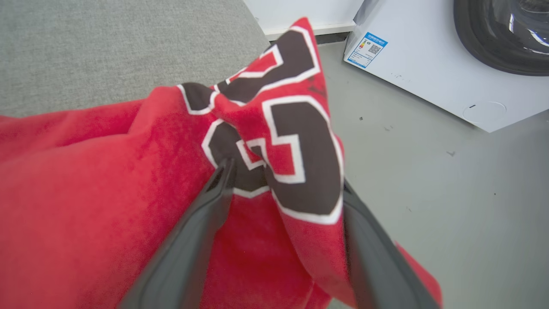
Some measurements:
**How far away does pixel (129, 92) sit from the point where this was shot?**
About 12.9cm.

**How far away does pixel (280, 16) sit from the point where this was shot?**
About 56.5cm.

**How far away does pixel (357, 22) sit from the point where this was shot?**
About 68.2cm.

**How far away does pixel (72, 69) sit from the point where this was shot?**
About 12.3cm.

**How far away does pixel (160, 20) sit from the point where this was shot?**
About 16.8cm.

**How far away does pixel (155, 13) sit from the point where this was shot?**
About 17.0cm.

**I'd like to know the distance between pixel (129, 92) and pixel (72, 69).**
About 3.7cm.

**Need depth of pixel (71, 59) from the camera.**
About 12.6cm.

